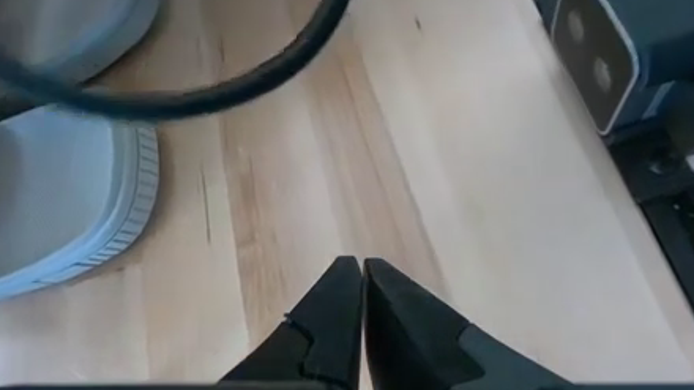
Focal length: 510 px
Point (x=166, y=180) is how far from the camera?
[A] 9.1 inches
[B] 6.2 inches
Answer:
A
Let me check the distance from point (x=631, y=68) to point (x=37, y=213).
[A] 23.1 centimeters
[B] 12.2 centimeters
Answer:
A
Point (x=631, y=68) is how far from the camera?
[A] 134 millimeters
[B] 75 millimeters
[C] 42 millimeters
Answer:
A
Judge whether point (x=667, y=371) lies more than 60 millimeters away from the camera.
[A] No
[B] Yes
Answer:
B
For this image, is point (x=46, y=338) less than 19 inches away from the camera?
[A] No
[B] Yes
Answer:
B
